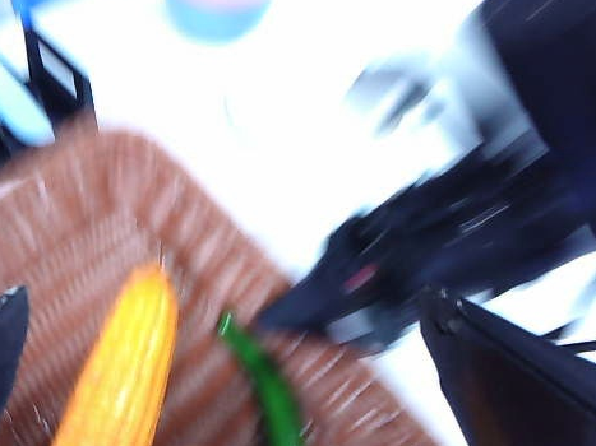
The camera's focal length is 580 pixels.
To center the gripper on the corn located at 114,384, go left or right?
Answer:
From the hand's current position, the corn located at 114,384 is to the left.
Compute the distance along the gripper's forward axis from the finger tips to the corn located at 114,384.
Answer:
Projected onto the approach axis, the distance from the fingertips to the corn located at 114,384 comes to 12.4 centimetres.
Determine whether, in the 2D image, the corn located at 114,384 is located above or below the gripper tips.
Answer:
In the 2D image, the corn located at 114,384 is below the gripper tips.
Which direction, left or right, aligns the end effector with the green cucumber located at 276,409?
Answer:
The side of the gripper that the green cucumber located at 276,409 is on is the right.
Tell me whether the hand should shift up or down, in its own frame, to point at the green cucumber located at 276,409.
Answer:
For pointing at the green cucumber located at 276,409, the required vertical shift in the gripper frame is down.
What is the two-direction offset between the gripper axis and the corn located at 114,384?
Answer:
The sideways and vertical offset from the gripper's axis to the corn located at 114,384 is 5.6 centimetres to the left and 12.3 centimetres down.
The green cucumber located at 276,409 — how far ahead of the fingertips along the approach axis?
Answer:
Moving straight along its axis, the tool tip reaches the level of the green cucumber located at 276,409 after 16.5 centimetres.
